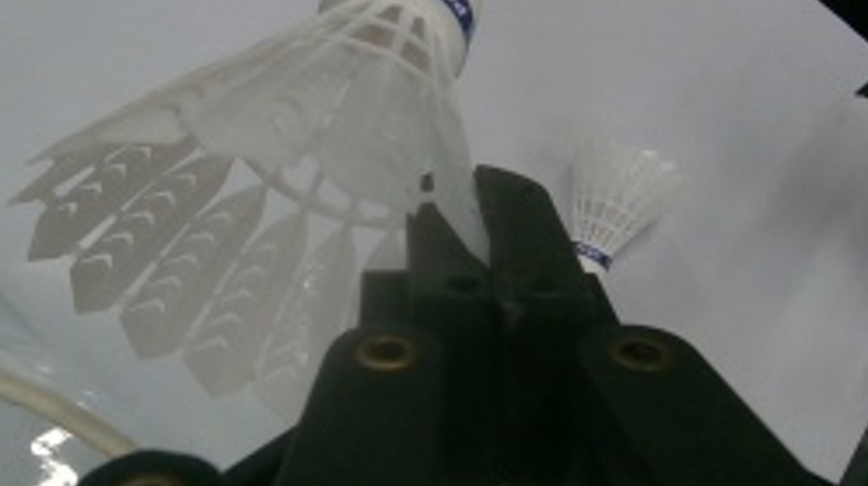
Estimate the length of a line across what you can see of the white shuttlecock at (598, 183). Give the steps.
Real size ~ 5.1 cm
Edges: (575, 158), (642, 229)
Apparent size = sqrt((642 - 575)**2 + (229 - 158)**2) = 98 px
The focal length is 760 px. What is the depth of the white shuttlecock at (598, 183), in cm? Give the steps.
Depth = focal length * real size / apparent size = 760 * 5.1 / 98 = 39.6 cm
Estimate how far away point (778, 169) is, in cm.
48.7
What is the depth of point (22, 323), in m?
0.33
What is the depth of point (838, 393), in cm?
42.9
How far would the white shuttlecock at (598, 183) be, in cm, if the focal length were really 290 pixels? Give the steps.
Depth = focal length * real size / apparent size = 290 * 5.1 / 98 = 15.1 cm
